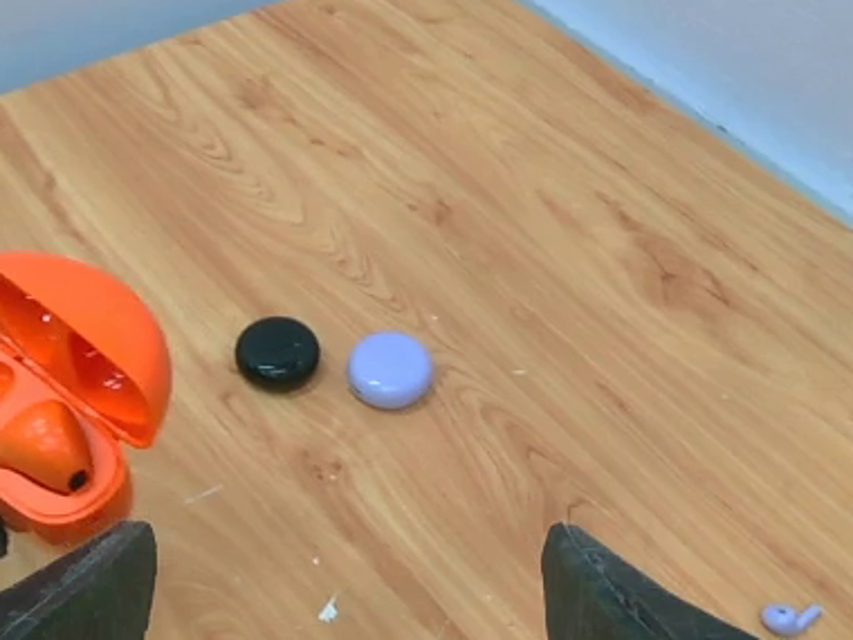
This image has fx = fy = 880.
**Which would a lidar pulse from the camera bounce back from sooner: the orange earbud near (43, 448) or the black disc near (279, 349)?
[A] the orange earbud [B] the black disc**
A

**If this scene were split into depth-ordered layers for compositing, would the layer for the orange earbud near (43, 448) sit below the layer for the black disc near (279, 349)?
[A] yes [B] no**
B

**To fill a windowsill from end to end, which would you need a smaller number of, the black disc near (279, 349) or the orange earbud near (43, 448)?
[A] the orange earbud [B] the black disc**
B

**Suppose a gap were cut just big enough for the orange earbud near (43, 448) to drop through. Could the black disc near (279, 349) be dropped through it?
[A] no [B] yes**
A

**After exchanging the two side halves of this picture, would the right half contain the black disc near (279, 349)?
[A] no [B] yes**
B

